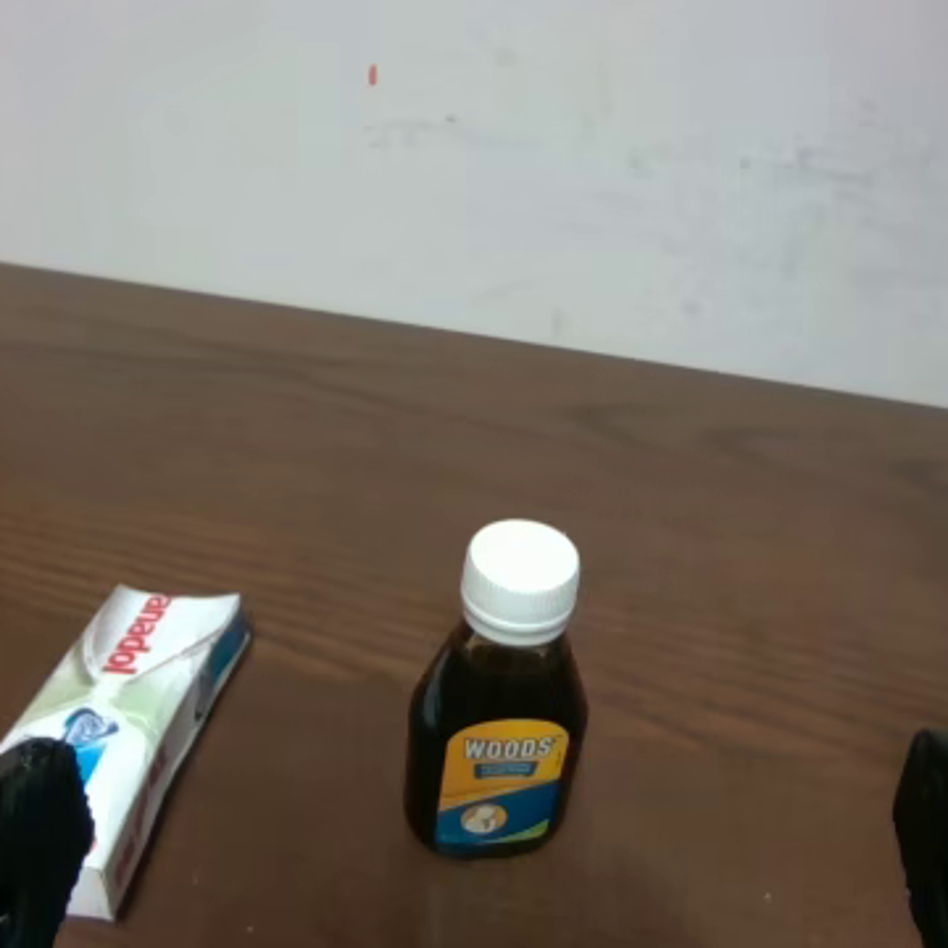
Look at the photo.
Question: Suppose the photo is turned upside down. Does the white cap at (522, 554) end up nearer the bottom than the bottle at (499, 712)?
Answer: yes

Question: Pulling the white toothpaste box at (125, 701) toward the side edge of the photo it's closest to: left or right?
Answer: left

